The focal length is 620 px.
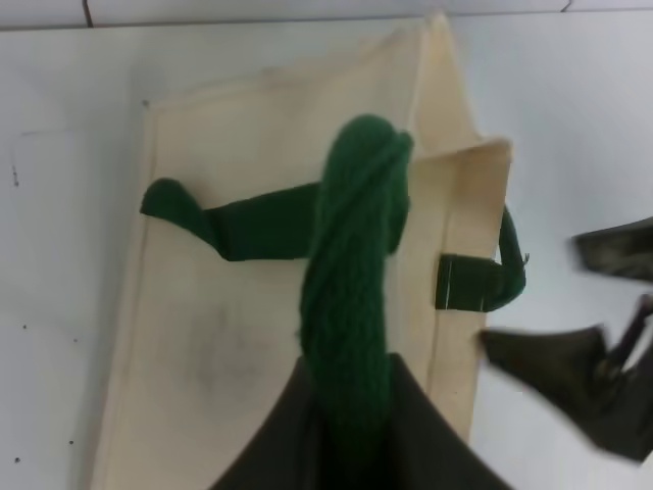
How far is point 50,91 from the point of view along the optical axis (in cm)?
46.2

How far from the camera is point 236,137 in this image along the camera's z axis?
46.4 cm

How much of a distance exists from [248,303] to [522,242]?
235 mm

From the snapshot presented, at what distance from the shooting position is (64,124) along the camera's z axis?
1.510 ft

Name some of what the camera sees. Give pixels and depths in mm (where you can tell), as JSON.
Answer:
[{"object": "strap", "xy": [357, 277]}, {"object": "bag", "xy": [236, 338], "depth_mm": 442}]

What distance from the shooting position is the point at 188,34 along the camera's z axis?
490 mm

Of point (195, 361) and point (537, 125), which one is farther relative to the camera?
point (537, 125)

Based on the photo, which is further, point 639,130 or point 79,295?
point 639,130

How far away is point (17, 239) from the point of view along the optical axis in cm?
44.0

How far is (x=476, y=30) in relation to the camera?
21.40 inches

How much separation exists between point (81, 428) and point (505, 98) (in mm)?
422

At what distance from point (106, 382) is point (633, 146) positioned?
47.6 cm

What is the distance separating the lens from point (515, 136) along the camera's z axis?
1.748ft

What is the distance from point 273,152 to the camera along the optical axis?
0.45 metres

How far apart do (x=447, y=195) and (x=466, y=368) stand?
12.6cm

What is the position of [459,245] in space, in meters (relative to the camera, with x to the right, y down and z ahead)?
(0.096, 0.003, 0.443)

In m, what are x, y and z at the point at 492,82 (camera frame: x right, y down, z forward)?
(0.144, -0.137, 0.537)
